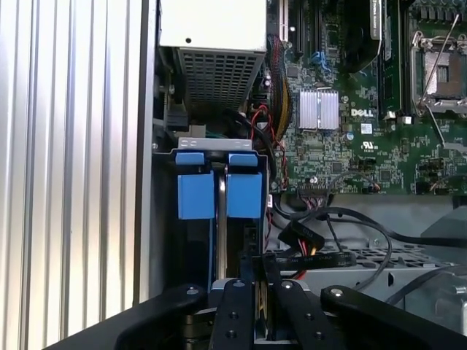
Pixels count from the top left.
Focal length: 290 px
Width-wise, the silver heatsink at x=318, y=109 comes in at 44 millimeters.
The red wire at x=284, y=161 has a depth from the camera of 315 millimeters.
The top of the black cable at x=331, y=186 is 19 millimeters above the table.
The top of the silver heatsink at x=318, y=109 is 21 millimeters above the table.
